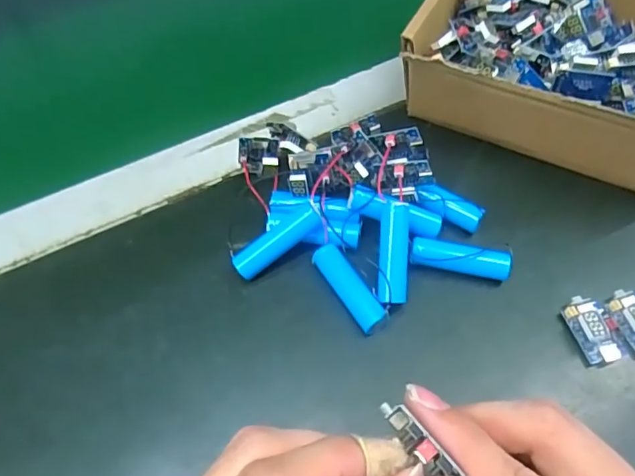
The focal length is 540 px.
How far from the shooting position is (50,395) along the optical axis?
253mm

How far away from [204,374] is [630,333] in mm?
205

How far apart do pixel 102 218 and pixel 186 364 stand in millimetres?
107

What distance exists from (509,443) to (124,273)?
8.39 inches

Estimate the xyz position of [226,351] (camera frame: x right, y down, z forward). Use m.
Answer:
(-0.044, 0.055, 0.263)

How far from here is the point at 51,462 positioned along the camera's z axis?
0.240 meters

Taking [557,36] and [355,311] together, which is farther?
[557,36]

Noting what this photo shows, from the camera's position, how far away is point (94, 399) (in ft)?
0.826

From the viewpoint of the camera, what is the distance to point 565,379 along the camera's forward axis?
245 millimetres

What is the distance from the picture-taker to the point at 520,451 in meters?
0.157

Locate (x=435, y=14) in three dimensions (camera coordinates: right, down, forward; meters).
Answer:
(0.070, -0.132, 0.312)

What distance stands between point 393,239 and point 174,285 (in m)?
0.116

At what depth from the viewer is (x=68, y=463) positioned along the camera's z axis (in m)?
0.241

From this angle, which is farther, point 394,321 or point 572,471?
point 394,321

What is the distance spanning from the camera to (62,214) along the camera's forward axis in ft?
1.032

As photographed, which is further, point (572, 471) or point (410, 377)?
point (410, 377)

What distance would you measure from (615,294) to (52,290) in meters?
0.290

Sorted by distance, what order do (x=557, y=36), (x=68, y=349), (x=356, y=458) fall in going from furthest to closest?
(x=557, y=36), (x=68, y=349), (x=356, y=458)

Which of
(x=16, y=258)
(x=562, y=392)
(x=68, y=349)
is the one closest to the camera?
(x=562, y=392)

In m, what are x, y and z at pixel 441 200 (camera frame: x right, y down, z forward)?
(0.066, -0.020, 0.282)

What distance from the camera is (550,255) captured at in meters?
0.278

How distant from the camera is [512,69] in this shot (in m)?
0.294

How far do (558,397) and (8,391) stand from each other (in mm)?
253
